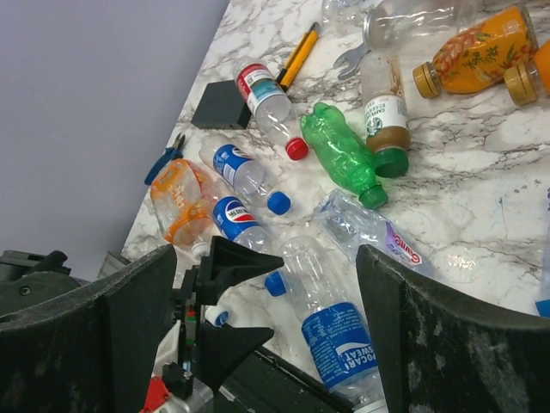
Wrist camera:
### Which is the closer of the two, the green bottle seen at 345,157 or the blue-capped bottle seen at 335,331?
Going with the blue-capped bottle.

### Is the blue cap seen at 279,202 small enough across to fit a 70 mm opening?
yes

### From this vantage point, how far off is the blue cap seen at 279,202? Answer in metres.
Approximately 0.471 m.

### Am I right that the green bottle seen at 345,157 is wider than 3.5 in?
no

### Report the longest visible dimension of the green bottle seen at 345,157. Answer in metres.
close to 0.151 m

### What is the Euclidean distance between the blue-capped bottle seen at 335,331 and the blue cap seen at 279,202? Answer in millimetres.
The distance is about 196 mm.

